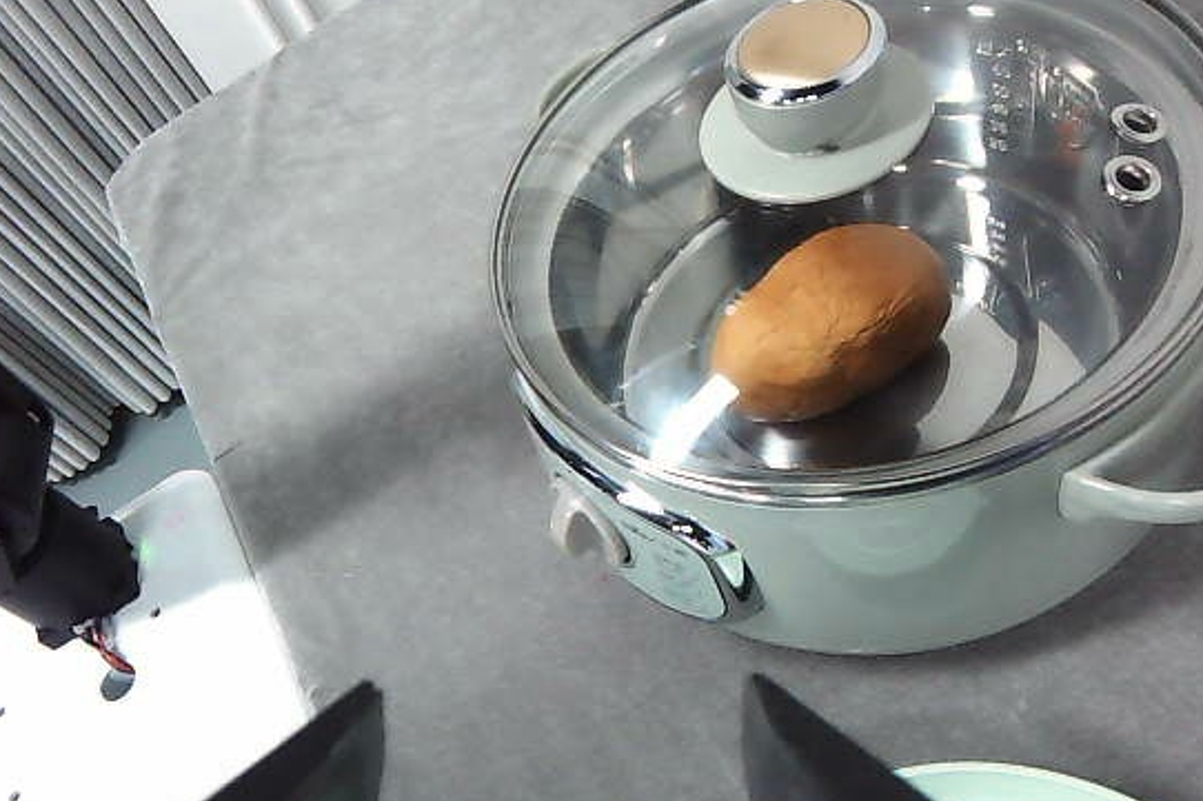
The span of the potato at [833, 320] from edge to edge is 2.4 inches.
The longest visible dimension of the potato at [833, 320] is 3.4 inches.
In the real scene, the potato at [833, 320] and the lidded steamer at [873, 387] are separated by 1.6 inches, point to point.
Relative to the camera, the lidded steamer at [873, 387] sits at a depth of 15.0 inches.
